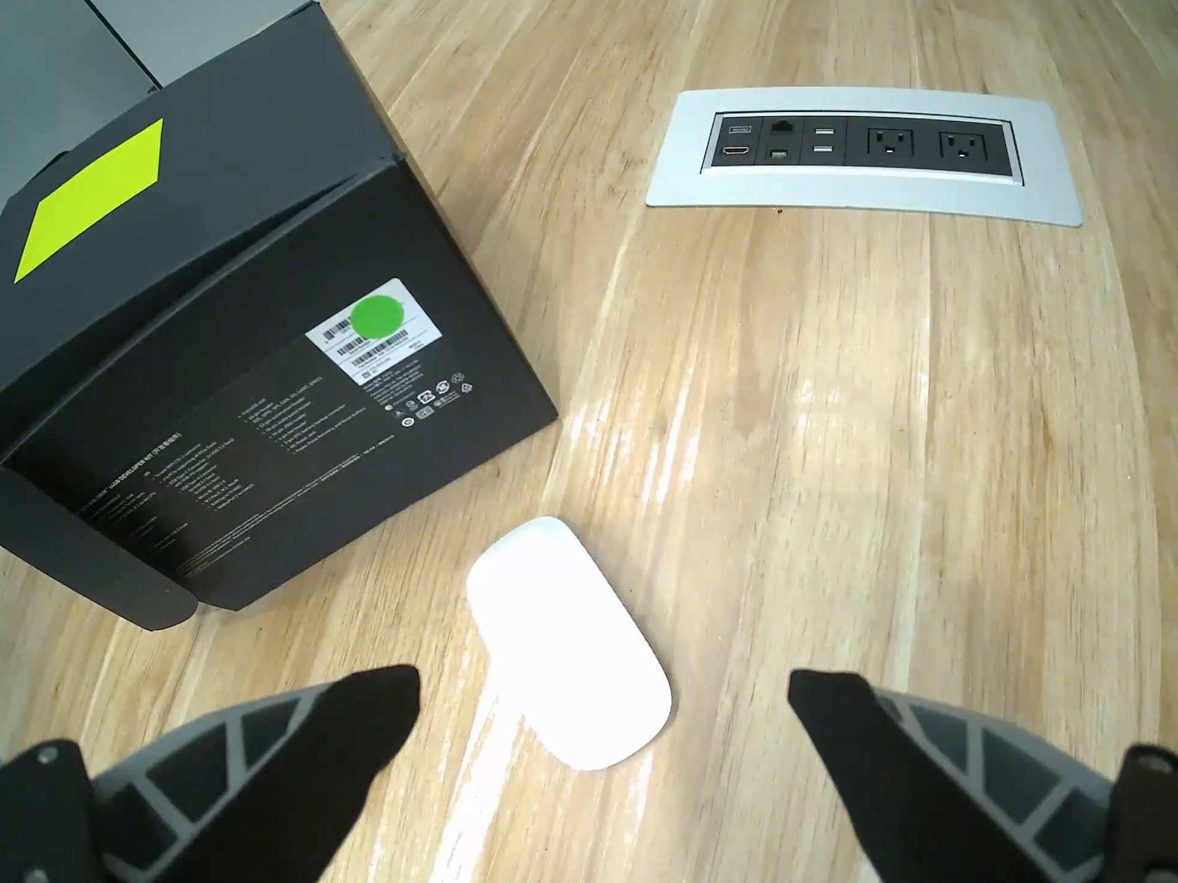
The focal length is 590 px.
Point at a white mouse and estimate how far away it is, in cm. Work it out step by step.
Pixel: (573, 658)
Opposite edges: (494, 544), (632, 753)
Size in pixels = √((632 - 494)² + (753 - 544)²) = 250 px
Real size ≈ 11.2 cm
Depth = focal length × real size / size in pixels = 590 × 11.2 / 250 = 26.4 cm
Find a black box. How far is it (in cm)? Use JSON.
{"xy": [228, 345], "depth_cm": 18.1}
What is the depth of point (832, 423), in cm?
26.3
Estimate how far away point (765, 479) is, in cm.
26.1
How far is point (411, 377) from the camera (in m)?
0.23
